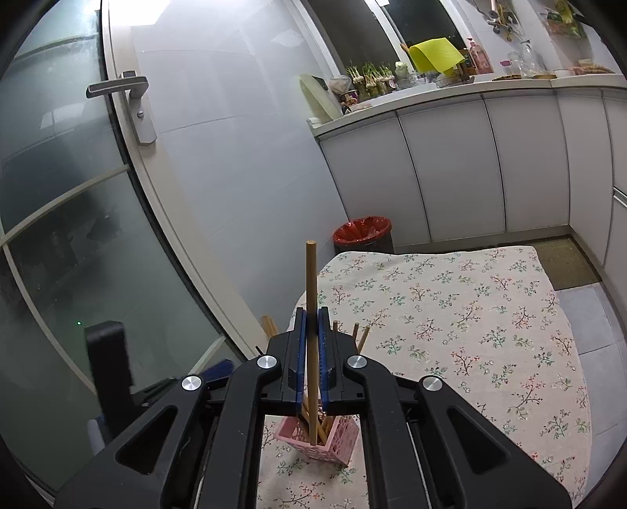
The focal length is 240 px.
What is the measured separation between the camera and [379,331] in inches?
18.29

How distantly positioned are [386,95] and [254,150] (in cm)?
108.4

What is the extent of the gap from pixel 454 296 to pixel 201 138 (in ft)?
2.423

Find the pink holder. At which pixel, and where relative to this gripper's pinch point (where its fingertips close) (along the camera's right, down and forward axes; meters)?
(337, 439), offset (0.028, 0.188, 0.103)

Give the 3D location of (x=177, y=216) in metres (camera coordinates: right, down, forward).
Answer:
(-0.237, -0.069, 0.370)

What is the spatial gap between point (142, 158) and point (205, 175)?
26.5cm

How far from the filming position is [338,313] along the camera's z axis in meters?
0.563

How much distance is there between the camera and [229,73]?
2.075ft

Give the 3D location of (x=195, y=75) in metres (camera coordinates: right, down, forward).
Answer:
(-0.361, -0.551, 0.518)

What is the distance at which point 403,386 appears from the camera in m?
0.070

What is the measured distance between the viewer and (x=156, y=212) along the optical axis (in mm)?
335

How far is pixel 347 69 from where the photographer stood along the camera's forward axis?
4.237 ft

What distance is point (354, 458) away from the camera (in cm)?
25.2

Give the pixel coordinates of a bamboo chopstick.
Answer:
(312,298)

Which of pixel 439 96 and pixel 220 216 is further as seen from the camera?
pixel 439 96

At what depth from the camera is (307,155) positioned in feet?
3.244

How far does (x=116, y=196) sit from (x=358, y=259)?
0.612m

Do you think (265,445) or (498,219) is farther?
(498,219)

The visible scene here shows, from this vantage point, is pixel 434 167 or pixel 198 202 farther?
pixel 434 167
